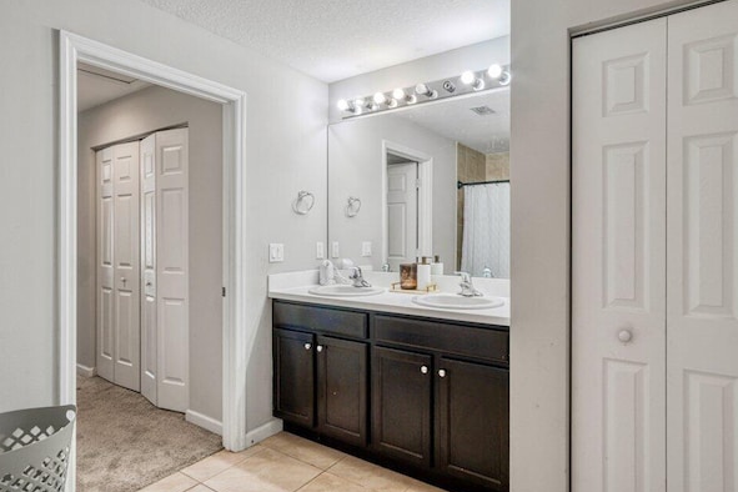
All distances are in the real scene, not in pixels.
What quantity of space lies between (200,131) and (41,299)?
1.50 meters

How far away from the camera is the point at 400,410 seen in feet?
7.46

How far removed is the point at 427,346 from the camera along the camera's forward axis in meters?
2.17

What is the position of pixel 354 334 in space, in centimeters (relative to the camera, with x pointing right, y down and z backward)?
(-8, 49, -245)

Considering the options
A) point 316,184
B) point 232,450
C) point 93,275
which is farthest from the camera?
point 93,275

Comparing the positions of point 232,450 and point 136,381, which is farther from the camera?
point 136,381

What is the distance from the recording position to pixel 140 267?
3513 mm

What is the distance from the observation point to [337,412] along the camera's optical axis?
2516 millimetres

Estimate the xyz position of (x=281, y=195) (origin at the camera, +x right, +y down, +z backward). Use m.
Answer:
(-0.58, -0.33, -2.89)

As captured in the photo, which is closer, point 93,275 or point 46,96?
point 46,96

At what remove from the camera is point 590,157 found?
1681 millimetres

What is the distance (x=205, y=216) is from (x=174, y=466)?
4.84 ft

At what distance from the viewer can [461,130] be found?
8.89ft

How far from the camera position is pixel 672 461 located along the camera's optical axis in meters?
1.54

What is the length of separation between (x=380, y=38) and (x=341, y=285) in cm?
158

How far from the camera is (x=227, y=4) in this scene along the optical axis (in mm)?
2140

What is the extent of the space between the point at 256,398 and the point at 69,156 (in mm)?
1701

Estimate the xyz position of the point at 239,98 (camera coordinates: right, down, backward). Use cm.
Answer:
(-77, -87, -258)

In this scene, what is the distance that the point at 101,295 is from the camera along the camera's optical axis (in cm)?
393

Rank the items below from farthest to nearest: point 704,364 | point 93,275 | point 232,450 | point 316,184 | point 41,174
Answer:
point 93,275, point 316,184, point 232,450, point 41,174, point 704,364

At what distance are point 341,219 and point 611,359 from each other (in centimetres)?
204

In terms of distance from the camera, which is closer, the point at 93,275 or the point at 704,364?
the point at 704,364

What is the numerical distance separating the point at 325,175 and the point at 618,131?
6.77 ft
